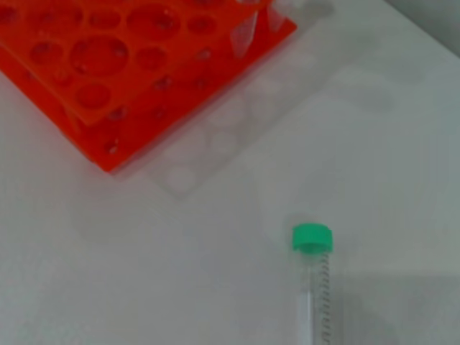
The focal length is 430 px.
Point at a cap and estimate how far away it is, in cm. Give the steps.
Pixel: (312, 237)
Opposite edges: (292, 238), (333, 238)
Apparent size = 333 - 292 = 41 px
True size ≈ 2.4 cm
Depth = focal length * true size / apparent size = 430 * 2.4 / 41 = 25.2 cm
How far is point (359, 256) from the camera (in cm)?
26.7
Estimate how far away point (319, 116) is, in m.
0.315
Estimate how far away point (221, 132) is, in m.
0.299
